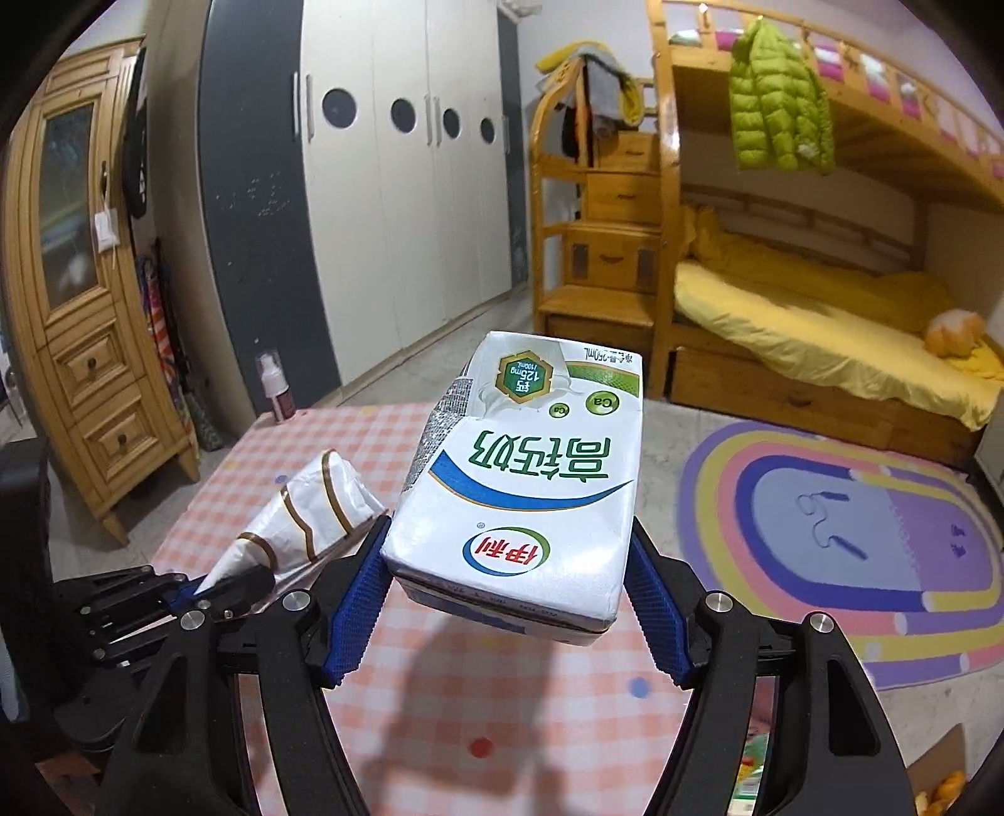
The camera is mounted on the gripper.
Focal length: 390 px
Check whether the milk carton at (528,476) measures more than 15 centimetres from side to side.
No
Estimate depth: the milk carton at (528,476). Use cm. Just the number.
11.8
